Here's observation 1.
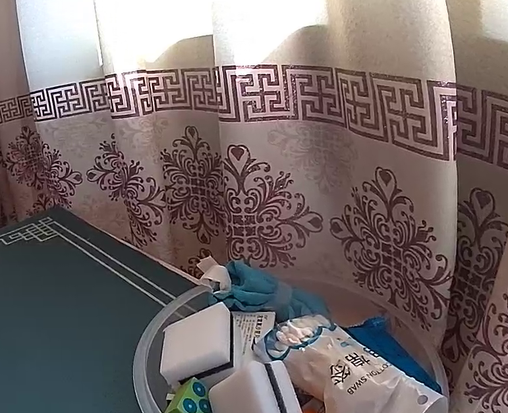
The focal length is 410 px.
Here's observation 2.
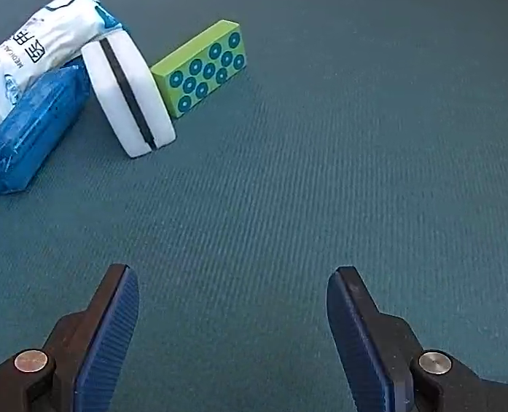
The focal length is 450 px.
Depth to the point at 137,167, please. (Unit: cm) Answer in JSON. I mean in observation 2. {"estimate_cm": 21.9}
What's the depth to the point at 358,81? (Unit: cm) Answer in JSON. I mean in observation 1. {"estimate_cm": 27.9}
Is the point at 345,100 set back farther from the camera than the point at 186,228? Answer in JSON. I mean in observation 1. {"estimate": false}
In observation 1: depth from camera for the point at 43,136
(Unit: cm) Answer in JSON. {"estimate_cm": 55.4}
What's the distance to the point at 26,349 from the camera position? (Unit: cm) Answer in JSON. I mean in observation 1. {"estimate_cm": 29.3}
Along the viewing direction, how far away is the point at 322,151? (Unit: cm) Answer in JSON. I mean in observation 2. {"estimate_cm": 20.9}
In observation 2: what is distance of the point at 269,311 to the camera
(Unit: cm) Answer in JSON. {"estimate_cm": 16.3}
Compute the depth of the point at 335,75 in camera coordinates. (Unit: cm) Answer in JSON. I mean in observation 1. {"estimate_cm": 31.5}
